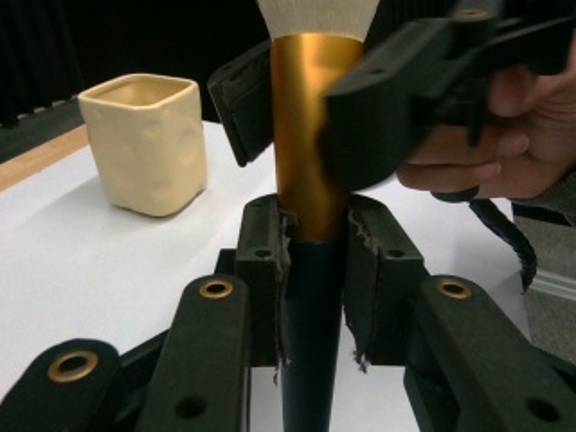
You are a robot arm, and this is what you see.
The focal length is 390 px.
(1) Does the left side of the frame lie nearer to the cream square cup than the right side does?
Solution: Yes
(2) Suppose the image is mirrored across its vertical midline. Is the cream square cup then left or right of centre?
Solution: Right
